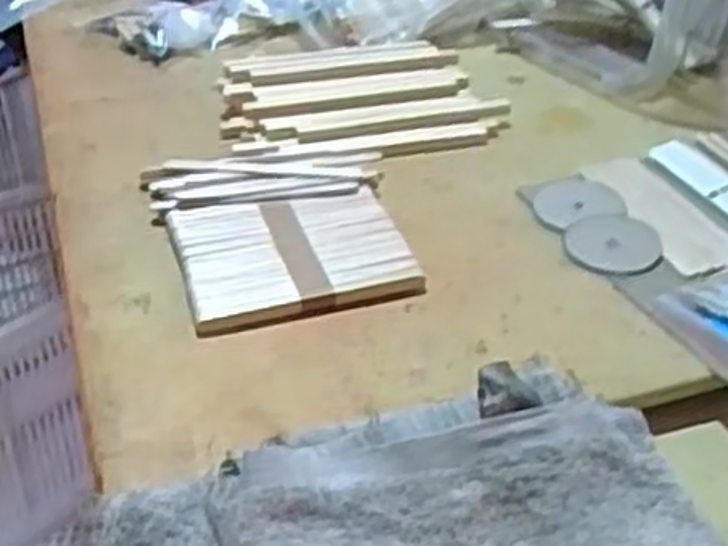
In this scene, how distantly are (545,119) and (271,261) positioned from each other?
10.30 inches

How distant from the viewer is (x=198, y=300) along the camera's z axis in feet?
1.806

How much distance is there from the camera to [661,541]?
1.325 ft

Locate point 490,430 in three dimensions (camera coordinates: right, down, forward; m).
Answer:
(0.051, 0.063, 0.419)

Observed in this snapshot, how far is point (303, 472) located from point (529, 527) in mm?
91

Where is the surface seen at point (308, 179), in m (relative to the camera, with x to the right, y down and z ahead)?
(-0.035, -0.058, 0.643)

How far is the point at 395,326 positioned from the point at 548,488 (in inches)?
5.97

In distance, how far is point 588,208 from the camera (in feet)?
2.043

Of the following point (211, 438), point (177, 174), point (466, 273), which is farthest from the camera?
point (177, 174)

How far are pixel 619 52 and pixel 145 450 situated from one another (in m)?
0.511

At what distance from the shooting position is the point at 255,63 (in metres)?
0.718

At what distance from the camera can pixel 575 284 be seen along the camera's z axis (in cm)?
57.0

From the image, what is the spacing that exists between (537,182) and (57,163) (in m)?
0.309

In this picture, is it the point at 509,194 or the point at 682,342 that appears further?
the point at 509,194

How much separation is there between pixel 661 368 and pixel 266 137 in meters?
0.305

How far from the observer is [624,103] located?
2.459 ft

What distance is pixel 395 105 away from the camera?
2.341 ft

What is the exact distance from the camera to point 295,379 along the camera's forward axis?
19.76 inches

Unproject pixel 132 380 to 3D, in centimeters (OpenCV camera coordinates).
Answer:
(-11.2, 5.2, 50.3)

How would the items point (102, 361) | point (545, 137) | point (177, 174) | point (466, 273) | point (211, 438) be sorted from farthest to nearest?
point (545, 137), point (177, 174), point (466, 273), point (102, 361), point (211, 438)

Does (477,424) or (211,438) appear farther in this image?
(211,438)

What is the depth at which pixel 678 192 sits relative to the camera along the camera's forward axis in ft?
2.095

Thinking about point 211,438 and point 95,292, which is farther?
point 95,292
